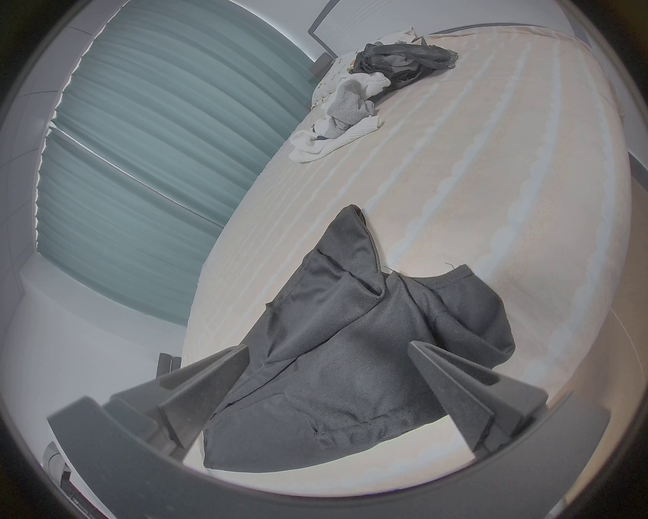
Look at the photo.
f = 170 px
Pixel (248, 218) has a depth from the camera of 692 millimeters.
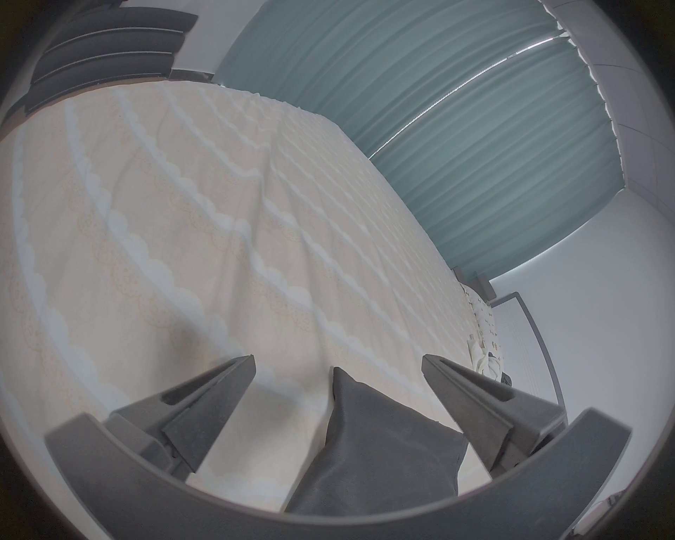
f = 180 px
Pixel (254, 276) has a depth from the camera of 145 millimeters.
